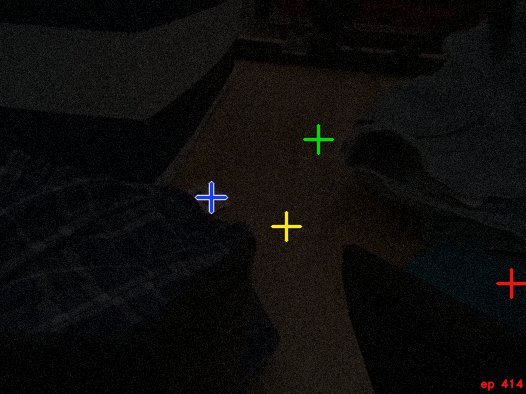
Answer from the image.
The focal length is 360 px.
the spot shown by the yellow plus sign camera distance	319mm
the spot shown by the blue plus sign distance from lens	339mm
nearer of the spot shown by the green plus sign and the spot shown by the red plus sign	the spot shown by the red plus sign
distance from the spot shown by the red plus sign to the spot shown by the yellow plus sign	174mm
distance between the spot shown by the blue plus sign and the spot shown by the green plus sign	180mm
